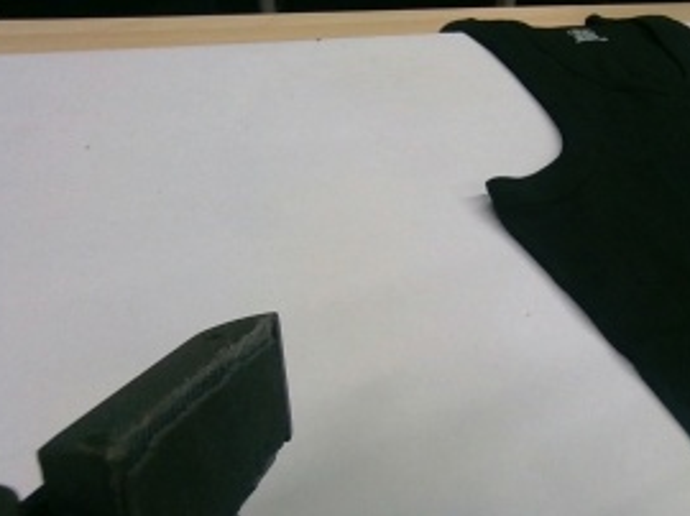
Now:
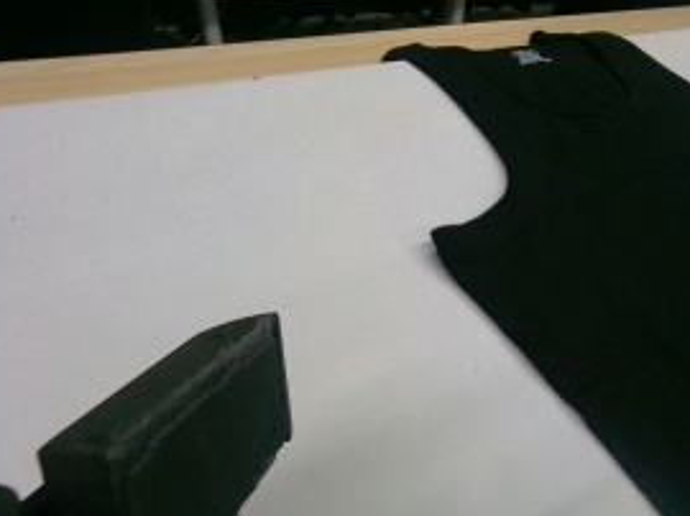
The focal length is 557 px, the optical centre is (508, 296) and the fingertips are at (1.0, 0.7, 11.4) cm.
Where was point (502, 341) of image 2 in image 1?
[554, 289]
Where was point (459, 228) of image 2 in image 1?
[514, 182]
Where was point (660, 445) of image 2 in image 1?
out of view
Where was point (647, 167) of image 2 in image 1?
out of view
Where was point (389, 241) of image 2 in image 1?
[443, 191]
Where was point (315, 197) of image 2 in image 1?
[372, 147]
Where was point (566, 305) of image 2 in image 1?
[619, 260]
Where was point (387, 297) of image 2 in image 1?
[440, 241]
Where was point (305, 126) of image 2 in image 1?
[364, 84]
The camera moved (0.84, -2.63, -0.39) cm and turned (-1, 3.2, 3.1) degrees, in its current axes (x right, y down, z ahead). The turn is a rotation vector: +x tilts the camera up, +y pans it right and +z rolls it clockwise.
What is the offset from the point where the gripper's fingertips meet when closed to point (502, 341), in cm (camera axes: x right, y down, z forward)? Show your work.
Same point in image 1: (554, 289)
Lens distortion: small
Without the rotation = (554, 289) rotated by (1, -3.2, -3.1) degrees = (522, 278)
Parallax in y = 278 - 341 = -63 px
Pixels from centre = 278 - 296 = -18 px
Depth = (focal length · move down - pixels from centre · move ahead) / parallax = (557 · (-2.63) - (-18) · (-0.39)) / (-63) = (-1464.91 - 7.02) / (-63) = -1471.93 / (-63) = 23.4 cm
Right of the camera = (x - centre x) · depth / focal length = (502 - 508) · 23.4 / 557 = -0.3 cm
Down from the camera = (y - centre y) · depth / focal length = (341 - 296) · 23.4 / 557 = 1.9 cm
Offset = (right, down, depth) - fingertips = (-0.3, 1.9, 23.4) - (1.0, 0.7, 11.4) = (-1.3, 1.2, 12.0) cm
Would the fingertips close on that exact spot? no
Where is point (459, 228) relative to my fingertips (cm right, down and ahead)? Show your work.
Same point in image 1: (514, 182)
Lens distortion: small
Without the rotation = (514, 182) rotated by (1, -3.2, -3.1) degrees = (476, 172)
Parallax in y = 172 - 228 = -56 px
Pixels from centre = 172 - 296 = -124 px
Depth = (focal length · move down - pixels from centre · move ahead) / parallax = (557 · (-2.63) - (-124) · (-0.39)) / (-56) = (-1464.91 - 48.36) / (-56) = -1513.27 / (-56) = 27.0 cm
Right of the camera = (x - centre x) · depth / focal length = (459 - 508) · 27.0 / 557 = -2.4 cm
Down from the camera = (y - centre y) · depth / focal length = (228 - 296) · 27.0 / 557 = -3.3 cm
Offset = (right, down, depth) - fingertips = (-2.4, -3.3, 27.0) - (1.0, 0.7, 11.4) = (-3.4, -4.0, 15.6) cm
Would the fingertips close on that exact spot? no
